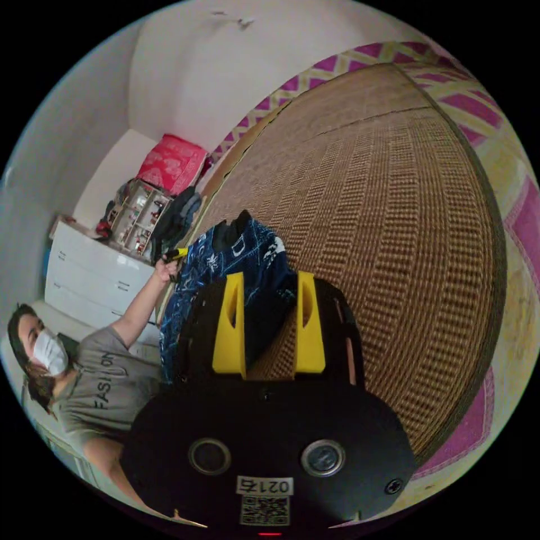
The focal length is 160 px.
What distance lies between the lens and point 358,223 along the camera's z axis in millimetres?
155

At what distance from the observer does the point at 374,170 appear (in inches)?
6.21

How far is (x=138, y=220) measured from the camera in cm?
206.7

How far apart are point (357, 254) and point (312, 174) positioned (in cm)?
19.2

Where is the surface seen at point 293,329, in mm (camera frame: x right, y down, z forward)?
(24, 62, 170)

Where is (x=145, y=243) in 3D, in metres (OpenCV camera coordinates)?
(-2.156, -0.517, 2.198)

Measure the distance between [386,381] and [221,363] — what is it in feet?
0.39

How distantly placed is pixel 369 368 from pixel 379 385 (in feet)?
0.06

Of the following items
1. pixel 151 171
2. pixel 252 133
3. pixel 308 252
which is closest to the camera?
pixel 308 252

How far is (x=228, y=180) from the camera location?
707mm

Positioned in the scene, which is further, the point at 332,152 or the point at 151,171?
the point at 151,171

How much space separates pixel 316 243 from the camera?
189 millimetres

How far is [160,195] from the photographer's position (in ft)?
7.04

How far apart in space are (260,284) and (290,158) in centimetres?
33.8

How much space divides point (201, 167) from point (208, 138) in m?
0.50

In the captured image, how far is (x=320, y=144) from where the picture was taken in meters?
0.27

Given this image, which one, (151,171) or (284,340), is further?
(151,171)

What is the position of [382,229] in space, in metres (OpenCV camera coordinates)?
(0.111, -0.044, 0.132)

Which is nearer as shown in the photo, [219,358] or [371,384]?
[219,358]

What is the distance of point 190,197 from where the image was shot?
2.499 ft

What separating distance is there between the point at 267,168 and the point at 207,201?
546mm

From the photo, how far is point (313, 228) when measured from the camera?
20.3 cm

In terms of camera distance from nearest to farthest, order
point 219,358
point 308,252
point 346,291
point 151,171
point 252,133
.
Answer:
point 219,358, point 346,291, point 308,252, point 252,133, point 151,171
